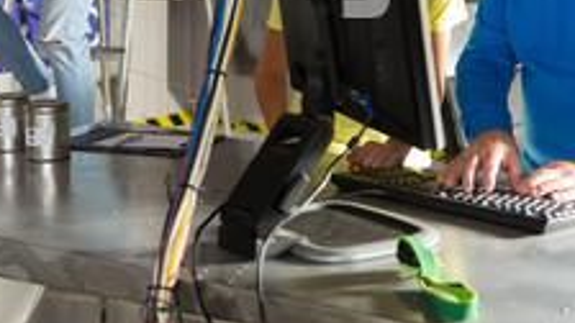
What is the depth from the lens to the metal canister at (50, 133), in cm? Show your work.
Edge pixels: (47, 97), (47, 162)
Physical size parallel to the image plane ≈ 10.7 cm
Apparent size = 162 - 97 = 65 px
Focal length ≈ 1300 px
Depth = focal length × physical size / apparent size = 1300 × 10.7 / 65 = 214.0 cm
